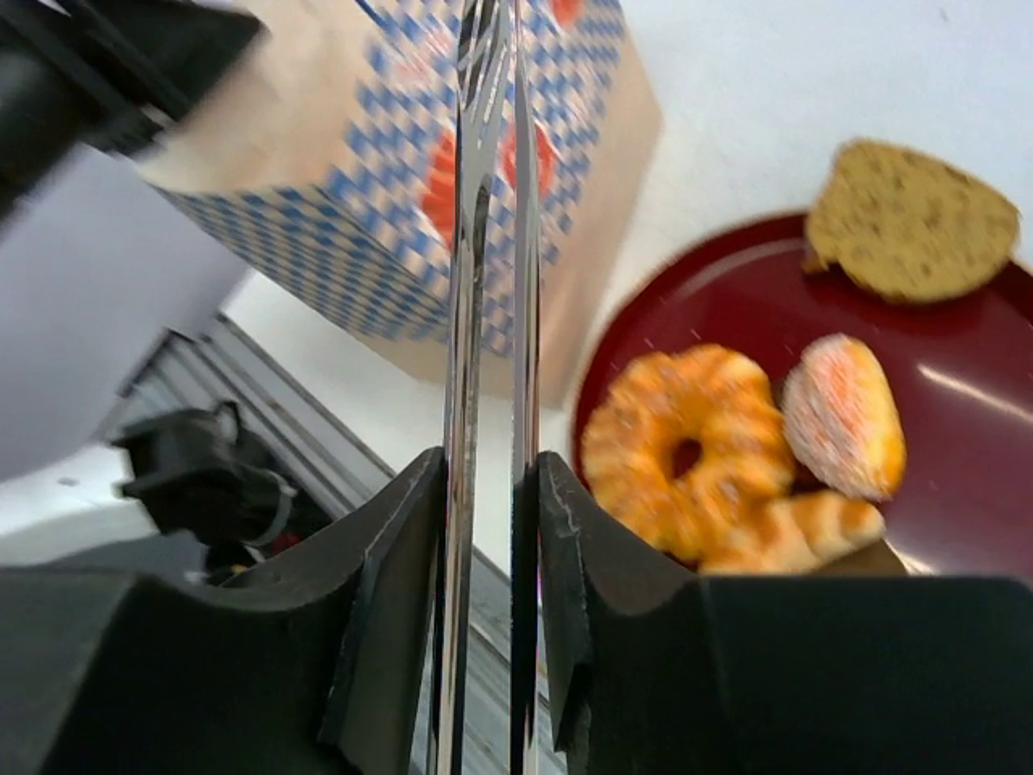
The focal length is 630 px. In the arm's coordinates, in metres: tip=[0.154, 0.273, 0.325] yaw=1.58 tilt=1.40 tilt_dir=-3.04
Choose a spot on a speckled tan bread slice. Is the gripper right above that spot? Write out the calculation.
Speckled tan bread slice: pixel (920, 233)
Spot straight below the gripper: (725, 630)
Error right in the image ≈ 0.154 m
Error up in the image ≈ 0.209 m
Image right, in the arm's axes = (cos(yaw), sin(yaw)) = (cos(1.58), sin(1.58)) = (-0.009, 1.000)
Image up, in the arm's axes = (-sin(yaw), cos(yaw)) = (-1.000, -0.009)
Move = error right × image right + error up × image up = 0.154 × (-0.009, 1.000) + 0.209 × (-1.000, -0.009) = (-0.210, 0.152) m
Target = tip + move = (0.154, 0.273) + (-0.210, 0.152) = (-0.056, 0.425) m
Length of the move = √((-0.210)² + 0.152²) = 0.259 m
Lined up (within 0.02 m)? 0.259 ≥ 0.02, so no
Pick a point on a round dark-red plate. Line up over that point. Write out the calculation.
Round dark-red plate: pixel (956, 359)
Spot straight below the gripper: (725, 630)
Error right in the image ≈ 0.159 m
Error up in the image ≈ 0.146 m
Image right, in the arm's axes = (cos(yaw), sin(yaw)) = (cos(1.58), sin(1.58)) = (-0.009, 1.000)
Image up, in the arm's axes = (-sin(yaw), cos(yaw)) = (-1.000, -0.009)
Move = error right × image right + error up × image up = 0.159 × (-0.009, 1.000) + 0.146 × (-1.000, -0.009) = (-0.147, 0.158) m
Target = tip + move = (0.154, 0.273) + (-0.147, 0.158) = (0.007, 0.431) m
Length of the move = √((-0.147)² + 0.158²) = 0.216 m
Lined up before moving (within 0.02 m)? 0.216 ≥ 0.02, so no
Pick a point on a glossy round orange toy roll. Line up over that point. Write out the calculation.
Glossy round orange toy roll: pixel (704, 394)
Spot straight below the gripper: (725, 630)
Error right in the image ≈ 0.014 m (measured in the arm's xy plane; from this camera angle, the point appears left of the landing spot)
Error up in the image ≈ 0.135 m
Image right, in the arm's axes = (cos(yaw), sin(yaw)) = (cos(1.58), sin(1.58)) = (-0.009, 1.000)
Image up, in the arm's axes = (-sin(yaw), cos(yaw)) = (-1.000, -0.009)
Move = error right × image right + error up × image up = 0.014 × (-0.009, 1.000) + 0.135 × (-1.000, -0.009) = (-0.135, 0.013) m
Target = tip + move = (0.154, 0.273) + (-0.135, 0.013) = (0.019, 0.286) m
Length of the move = √((-0.135)² + 0.013²) = 0.136 m
Lined up before moving (within 0.02 m)? 0.136 ≥ 0.02, so no
